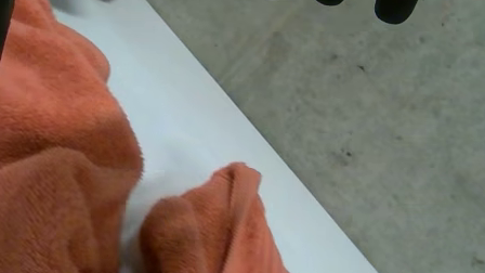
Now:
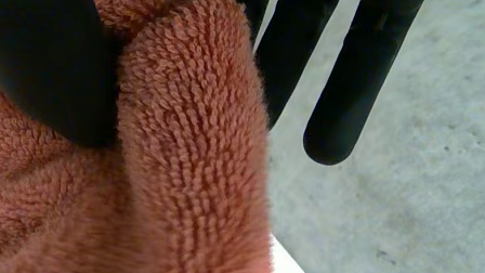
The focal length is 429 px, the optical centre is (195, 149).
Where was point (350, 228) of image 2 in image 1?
[441, 232]
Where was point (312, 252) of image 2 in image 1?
[393, 258]
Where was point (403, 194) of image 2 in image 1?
out of view
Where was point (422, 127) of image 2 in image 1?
out of view
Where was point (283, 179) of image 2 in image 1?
[362, 176]
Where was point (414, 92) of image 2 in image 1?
out of view
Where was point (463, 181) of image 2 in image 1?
out of view
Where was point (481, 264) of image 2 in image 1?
out of view
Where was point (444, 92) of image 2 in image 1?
out of view
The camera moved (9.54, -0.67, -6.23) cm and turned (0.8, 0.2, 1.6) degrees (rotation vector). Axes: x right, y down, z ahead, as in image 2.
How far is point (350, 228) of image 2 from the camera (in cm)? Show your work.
In image 1: (441, 232)
Lens distortion: small
Corrected for the turn = (441, 232) rotated by (-0.8, -0.2, -1.6) degrees = (442, 231)
Shift in x = 442 - 350 = 92 px
Pixels from centre = 442 - 195 = 247 px
Depth = (focal length * move right - pixels from centre * move ahead) / shift = (429 * 9.54 - 247 * (-6.23)) / 92 = (4092.66 - (-1538.81)) / 92 = 5631.47 / 92 = 61.2 cm
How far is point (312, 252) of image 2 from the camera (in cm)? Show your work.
In image 1: (393, 258)
Lens distortion: small
Corrected for the turn = (393, 258) rotated by (-0.8, -0.2, -1.6) degrees = (395, 259)
Shift in x = 395 - 312 = 83 px
Pixels from centre = 395 - 195 = 200 px
Depth = (focal length * move right - pixels from centre * move ahead) / shift = (429 * 9.54 - 200 * (-6.23)) / 83 = (4092.66 - (-1246)) / 83 = 5338.66 / 83 = 64.3 cm
